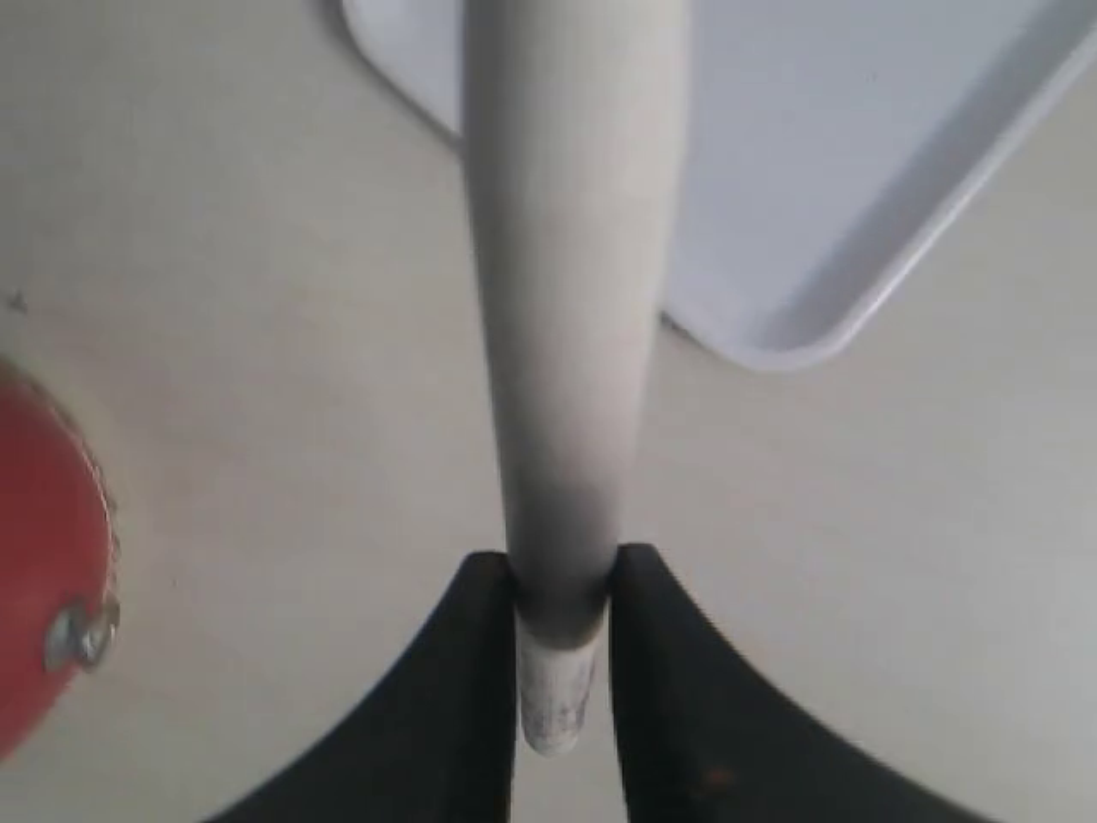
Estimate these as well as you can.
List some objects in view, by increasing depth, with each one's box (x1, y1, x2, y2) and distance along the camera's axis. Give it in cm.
red round object: [0, 363, 111, 760]; 26.0 cm
white plastic tray: [345, 0, 1097, 370]; 26.3 cm

